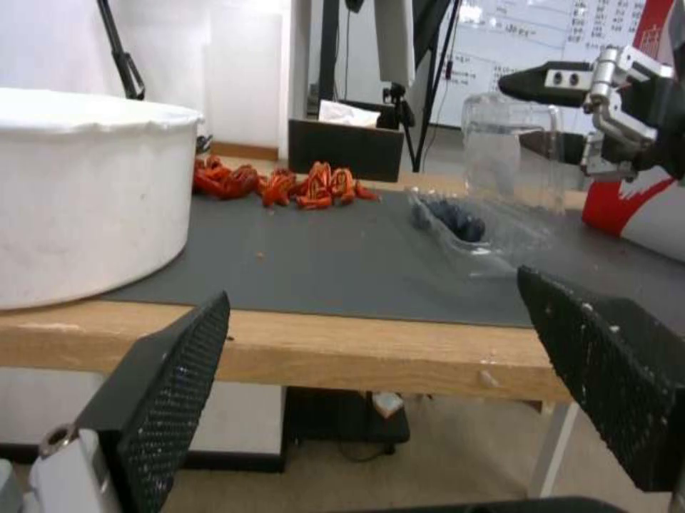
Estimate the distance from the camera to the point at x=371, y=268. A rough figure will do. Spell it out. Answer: Thirty-two centimetres
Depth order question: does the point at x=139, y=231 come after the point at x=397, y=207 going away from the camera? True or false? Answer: False
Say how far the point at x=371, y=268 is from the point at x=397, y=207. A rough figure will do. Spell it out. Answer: Twenty-two centimetres
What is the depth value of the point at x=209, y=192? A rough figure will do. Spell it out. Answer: Forty-six centimetres
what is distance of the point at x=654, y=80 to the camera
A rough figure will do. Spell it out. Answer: Twenty-eight centimetres
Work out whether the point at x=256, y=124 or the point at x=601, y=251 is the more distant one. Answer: The point at x=256, y=124
